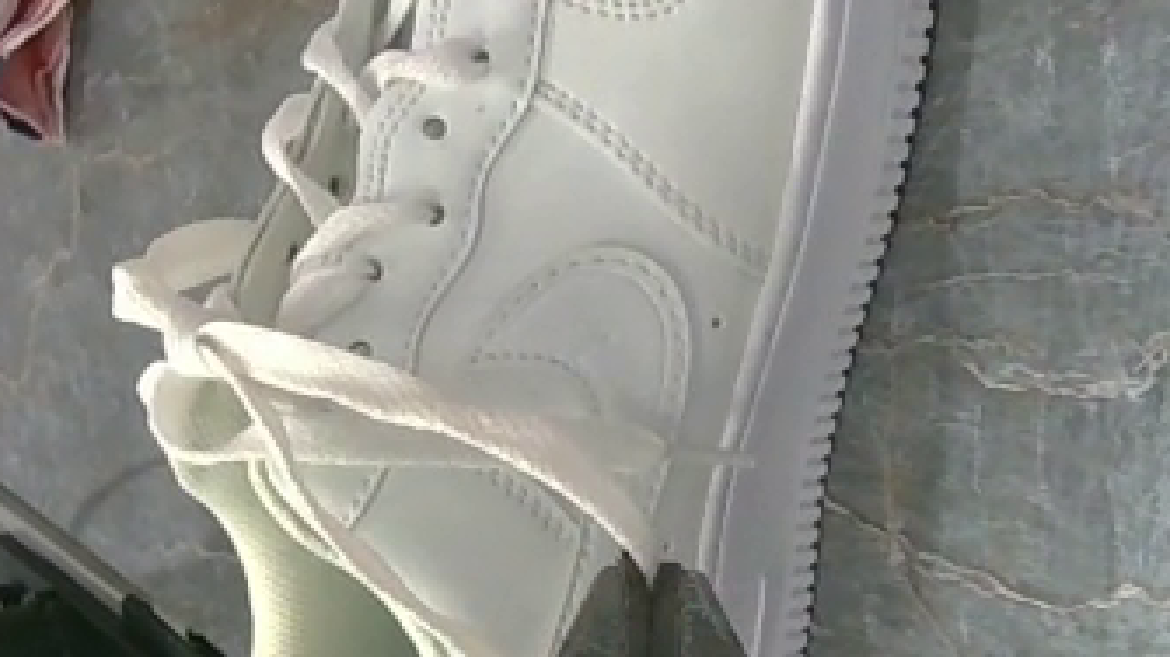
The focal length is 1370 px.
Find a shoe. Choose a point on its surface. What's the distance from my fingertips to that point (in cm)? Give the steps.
Where the fingertips would meet: pixel (657, 600), depth ≈ 14.9 cm
Shoe: pixel (529, 333), depth ≈ 22.6 cm
Forward = object depth - fingertip depth = 22.6 - 14.9 = 7.7 cm
Right of the fingertips ≈ -2.2 cm
Down from the fingertips ≈ -3.3 cm
Total distance = √(forward² + right² + down²) = √(7.7² + (-2.2)² + (-3.3)²) = 8.7 cm
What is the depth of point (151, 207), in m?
0.502
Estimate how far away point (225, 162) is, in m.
0.454
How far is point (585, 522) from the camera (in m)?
0.233
